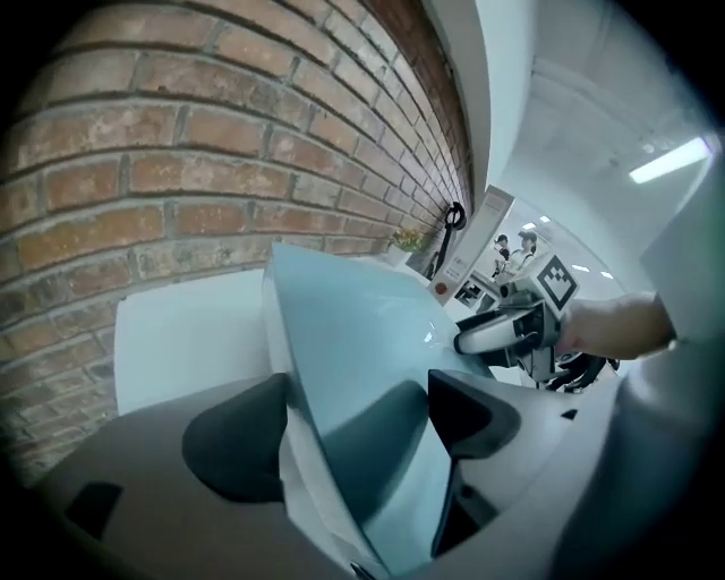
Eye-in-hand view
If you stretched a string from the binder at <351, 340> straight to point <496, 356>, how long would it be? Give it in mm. The distance is about 222 mm.
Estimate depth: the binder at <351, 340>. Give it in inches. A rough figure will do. Estimated at 4 in.
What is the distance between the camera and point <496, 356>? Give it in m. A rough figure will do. Estimated at 0.19 m.
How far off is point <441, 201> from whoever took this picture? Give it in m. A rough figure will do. About 0.87 m from the camera.
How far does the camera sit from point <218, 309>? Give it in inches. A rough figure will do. It's about 8 in away.
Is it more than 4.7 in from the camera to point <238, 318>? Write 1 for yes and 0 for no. 1
